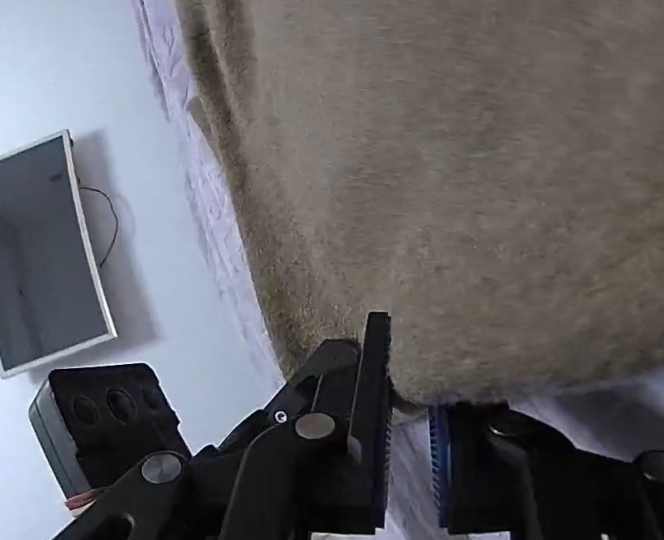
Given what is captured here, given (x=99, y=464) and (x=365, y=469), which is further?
(x=99, y=464)

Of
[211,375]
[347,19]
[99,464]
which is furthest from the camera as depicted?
[211,375]

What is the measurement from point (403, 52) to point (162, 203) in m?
1.548

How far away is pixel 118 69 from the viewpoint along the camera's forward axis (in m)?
1.601

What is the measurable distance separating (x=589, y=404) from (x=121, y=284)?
1534 mm

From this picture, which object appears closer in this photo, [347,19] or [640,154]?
[640,154]

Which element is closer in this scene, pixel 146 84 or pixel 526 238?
pixel 526 238

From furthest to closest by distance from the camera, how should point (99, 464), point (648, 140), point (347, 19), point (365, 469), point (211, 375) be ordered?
point (211, 375) → point (99, 464) → point (347, 19) → point (365, 469) → point (648, 140)

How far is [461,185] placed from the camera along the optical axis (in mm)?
93

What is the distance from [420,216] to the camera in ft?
0.356

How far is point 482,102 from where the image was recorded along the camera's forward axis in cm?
8.2

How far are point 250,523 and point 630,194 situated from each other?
0.226 feet

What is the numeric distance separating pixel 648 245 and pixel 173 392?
4.928ft

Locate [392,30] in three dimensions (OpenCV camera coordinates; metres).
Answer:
(0.012, -0.051, 0.097)

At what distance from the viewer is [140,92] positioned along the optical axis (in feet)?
5.242

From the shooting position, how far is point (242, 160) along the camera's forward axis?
220 millimetres

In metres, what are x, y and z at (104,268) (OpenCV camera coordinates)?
(-0.718, 0.017, 1.451)

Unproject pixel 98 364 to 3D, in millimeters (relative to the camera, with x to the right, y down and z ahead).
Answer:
(-716, 305, 1386)

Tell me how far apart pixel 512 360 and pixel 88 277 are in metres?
1.510

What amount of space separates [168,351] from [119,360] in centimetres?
15.9

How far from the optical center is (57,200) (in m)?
1.413

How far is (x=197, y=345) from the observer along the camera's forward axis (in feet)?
4.783

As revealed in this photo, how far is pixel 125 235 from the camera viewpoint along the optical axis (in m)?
1.485
